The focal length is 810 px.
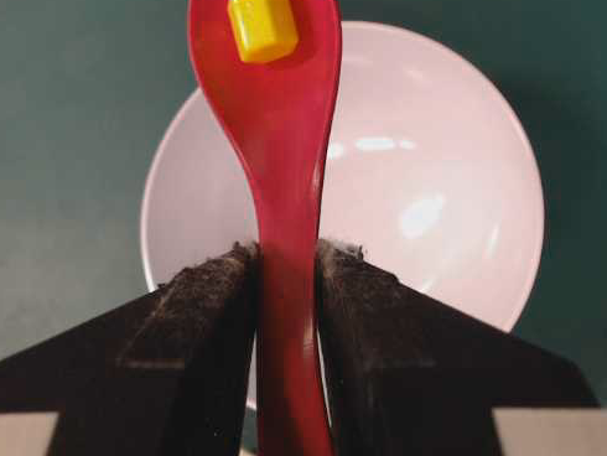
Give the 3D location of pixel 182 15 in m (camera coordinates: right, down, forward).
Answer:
(-0.060, -0.106, 0.400)

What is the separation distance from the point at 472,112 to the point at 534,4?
3.44 inches

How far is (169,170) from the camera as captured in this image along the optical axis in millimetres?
319

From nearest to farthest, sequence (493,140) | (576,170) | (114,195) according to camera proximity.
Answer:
(493,140)
(576,170)
(114,195)

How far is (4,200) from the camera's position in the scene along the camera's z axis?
0.406 metres

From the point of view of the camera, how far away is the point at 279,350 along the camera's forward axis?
15.9 cm

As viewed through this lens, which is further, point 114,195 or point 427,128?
point 114,195

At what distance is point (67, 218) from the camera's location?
0.396m

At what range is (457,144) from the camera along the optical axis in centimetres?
32.4

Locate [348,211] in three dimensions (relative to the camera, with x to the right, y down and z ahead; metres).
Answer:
(0.020, -0.007, 0.351)

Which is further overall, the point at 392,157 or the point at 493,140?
the point at 392,157

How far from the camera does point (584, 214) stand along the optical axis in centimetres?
33.8

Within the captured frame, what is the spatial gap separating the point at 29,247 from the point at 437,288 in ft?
0.666

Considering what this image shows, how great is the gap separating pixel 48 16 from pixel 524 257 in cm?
27.8

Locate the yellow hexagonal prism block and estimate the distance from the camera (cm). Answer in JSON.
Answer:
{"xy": [263, 22], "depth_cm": 16.4}

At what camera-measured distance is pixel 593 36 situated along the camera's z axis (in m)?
0.350

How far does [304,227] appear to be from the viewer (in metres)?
0.165

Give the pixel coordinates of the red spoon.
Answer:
(276, 133)

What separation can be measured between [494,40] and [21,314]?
0.847 feet

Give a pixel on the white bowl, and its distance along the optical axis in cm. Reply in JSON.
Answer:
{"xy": [440, 182], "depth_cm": 33.8}
